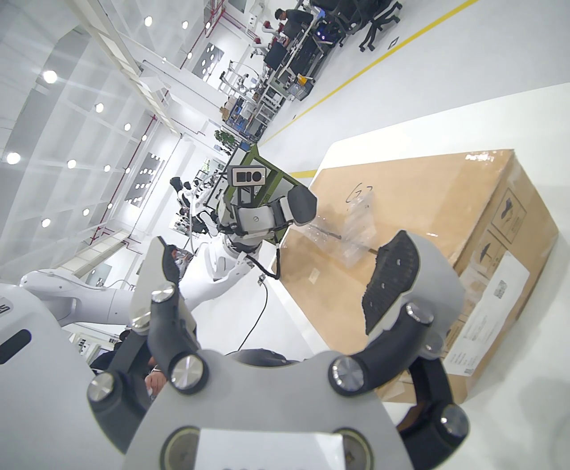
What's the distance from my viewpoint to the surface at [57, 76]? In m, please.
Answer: Roughly 3.196 m.
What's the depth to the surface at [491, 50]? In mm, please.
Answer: Looks like 1132 mm.
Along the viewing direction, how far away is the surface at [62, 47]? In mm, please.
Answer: It's 2992 mm away.
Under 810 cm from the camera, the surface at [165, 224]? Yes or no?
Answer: Yes
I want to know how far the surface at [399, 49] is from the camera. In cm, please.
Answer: That's 208.9 cm.
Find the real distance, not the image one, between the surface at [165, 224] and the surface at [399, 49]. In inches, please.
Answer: Around 245.1 in, point to point.
